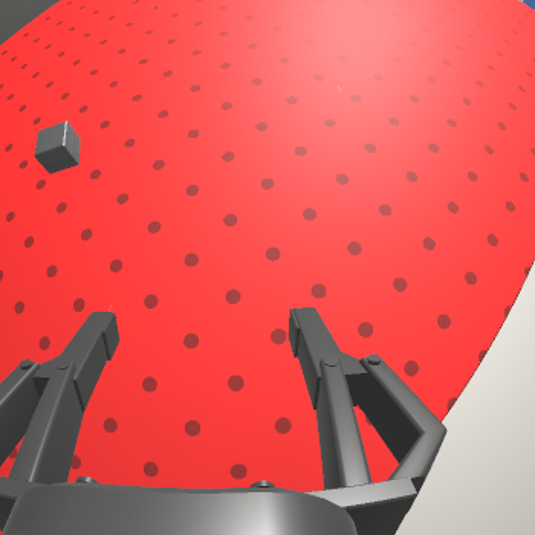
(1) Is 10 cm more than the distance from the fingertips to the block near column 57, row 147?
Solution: Nope
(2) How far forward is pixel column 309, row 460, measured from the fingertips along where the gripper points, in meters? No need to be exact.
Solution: 0.05 m along the approach axis.
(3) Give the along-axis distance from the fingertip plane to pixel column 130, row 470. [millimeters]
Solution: Roughly 61 mm.
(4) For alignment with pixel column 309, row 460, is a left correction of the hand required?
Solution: Nope
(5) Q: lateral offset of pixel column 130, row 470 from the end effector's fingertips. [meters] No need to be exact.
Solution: Close to 0.07 m left.
